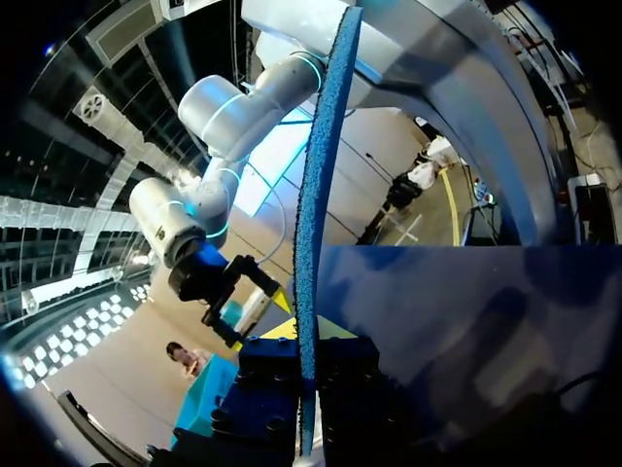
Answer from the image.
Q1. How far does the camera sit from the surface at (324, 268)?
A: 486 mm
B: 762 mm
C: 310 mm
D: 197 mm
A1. B

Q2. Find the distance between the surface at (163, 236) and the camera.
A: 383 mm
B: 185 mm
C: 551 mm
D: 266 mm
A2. D

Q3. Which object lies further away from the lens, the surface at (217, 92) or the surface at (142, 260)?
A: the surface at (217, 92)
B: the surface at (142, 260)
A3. B

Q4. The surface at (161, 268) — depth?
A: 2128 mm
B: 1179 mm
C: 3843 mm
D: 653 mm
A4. A

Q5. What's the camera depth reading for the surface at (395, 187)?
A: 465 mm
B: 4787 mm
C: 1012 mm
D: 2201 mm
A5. D

